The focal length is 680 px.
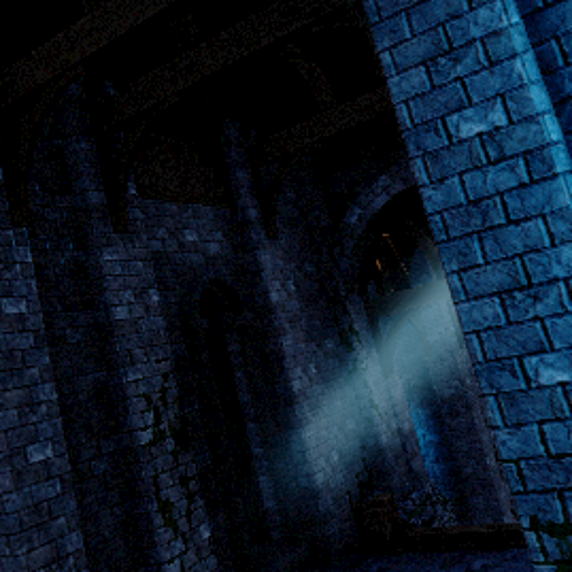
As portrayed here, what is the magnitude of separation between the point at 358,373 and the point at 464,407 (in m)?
6.59

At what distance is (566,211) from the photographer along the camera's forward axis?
398 cm

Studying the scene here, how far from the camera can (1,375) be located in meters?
6.47

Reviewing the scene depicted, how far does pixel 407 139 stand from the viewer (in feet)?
14.3

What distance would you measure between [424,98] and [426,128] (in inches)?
7.4

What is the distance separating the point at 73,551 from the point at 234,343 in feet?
14.8

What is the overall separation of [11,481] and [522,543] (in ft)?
23.5

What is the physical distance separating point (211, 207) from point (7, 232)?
4.62 meters

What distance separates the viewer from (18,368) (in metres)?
6.67

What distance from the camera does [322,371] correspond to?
514 inches

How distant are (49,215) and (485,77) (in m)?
5.55

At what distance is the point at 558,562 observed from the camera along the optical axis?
411 cm

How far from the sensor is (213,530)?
9190mm

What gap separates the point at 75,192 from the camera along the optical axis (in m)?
8.30

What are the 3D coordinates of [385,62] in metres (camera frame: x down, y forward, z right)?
(-1.46, 4.41, 0.62)

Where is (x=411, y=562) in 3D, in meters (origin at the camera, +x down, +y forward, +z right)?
(3.94, 10.56, 1.72)

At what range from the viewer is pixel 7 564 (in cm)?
629

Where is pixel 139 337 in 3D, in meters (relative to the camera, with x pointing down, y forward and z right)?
(0.61, 8.38, -1.87)
